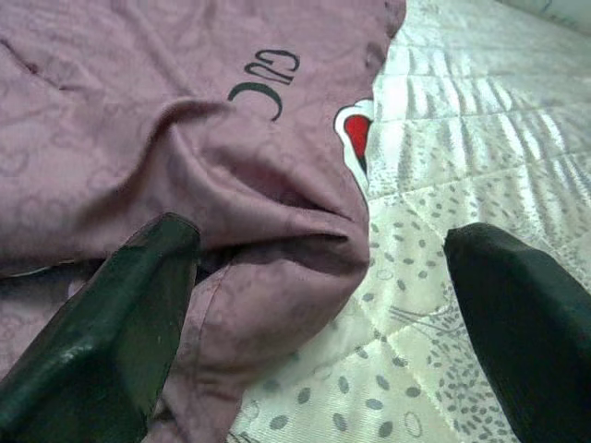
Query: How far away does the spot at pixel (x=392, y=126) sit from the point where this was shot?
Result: 38.8 cm
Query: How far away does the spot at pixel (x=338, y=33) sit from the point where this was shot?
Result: 44.9 cm
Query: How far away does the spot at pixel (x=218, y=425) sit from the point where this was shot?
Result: 15.0 cm
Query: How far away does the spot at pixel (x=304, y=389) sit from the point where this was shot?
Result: 17.8 cm
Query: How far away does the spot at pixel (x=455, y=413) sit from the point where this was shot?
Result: 19.1 cm
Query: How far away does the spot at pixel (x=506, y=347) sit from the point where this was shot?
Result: 7.5 cm
